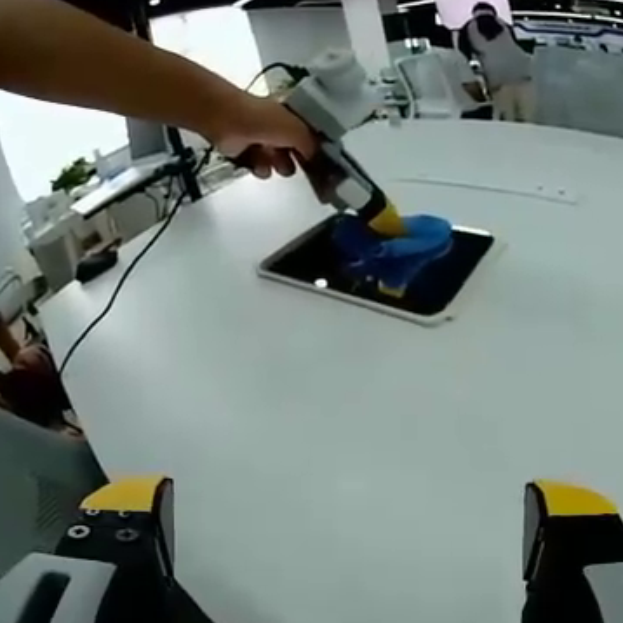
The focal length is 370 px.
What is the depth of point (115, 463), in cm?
23.6
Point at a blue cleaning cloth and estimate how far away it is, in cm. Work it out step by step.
Position in the image: (376, 258)
Endpoints: (341, 254), (444, 254)
Size in the image = 444 - 341 = 103 px
Physical size ~ 10.3 cm
Distance from the camera = focal length * physical size / size in the image = 370 * 10.3 / 103 = 37.0 cm
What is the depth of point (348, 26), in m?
4.771
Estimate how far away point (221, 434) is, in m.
0.244
